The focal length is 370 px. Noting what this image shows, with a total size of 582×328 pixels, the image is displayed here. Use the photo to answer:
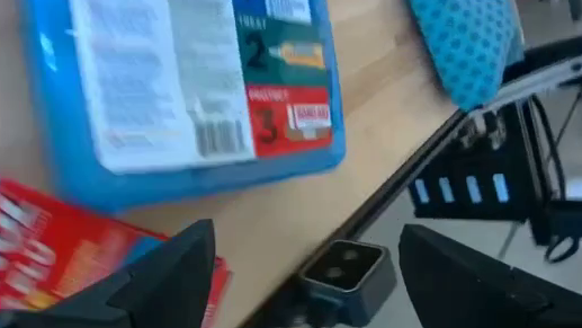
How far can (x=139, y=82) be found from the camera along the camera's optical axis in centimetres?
14.3

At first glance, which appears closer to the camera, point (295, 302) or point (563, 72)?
point (295, 302)

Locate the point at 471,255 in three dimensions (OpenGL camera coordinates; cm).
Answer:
(4.0, -2.0, -8.2)

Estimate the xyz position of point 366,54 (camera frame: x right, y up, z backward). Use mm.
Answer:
(58, 84, -285)

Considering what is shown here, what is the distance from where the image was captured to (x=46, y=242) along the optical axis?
128 mm

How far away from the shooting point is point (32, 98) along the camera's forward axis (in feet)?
0.468

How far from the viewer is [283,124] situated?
0.190 m

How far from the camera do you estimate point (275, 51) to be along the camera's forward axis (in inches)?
7.40

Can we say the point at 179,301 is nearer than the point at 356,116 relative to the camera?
Yes

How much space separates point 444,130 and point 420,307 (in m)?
0.296

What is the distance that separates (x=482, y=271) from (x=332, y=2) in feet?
0.763

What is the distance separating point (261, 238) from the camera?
0.212 metres

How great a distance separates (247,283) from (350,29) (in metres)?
0.194

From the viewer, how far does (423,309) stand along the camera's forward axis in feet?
0.299

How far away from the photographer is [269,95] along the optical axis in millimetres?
184

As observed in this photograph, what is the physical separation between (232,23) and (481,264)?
145mm

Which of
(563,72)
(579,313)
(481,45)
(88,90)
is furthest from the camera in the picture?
(563,72)

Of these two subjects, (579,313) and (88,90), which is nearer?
(579,313)

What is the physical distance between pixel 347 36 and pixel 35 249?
0.764ft

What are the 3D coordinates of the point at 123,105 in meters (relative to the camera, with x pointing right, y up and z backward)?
(-0.065, 0.023, -0.139)

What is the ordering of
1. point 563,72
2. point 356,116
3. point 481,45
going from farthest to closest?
point 563,72 → point 481,45 → point 356,116

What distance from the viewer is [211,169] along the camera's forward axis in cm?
16.2

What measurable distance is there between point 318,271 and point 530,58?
1.604 ft
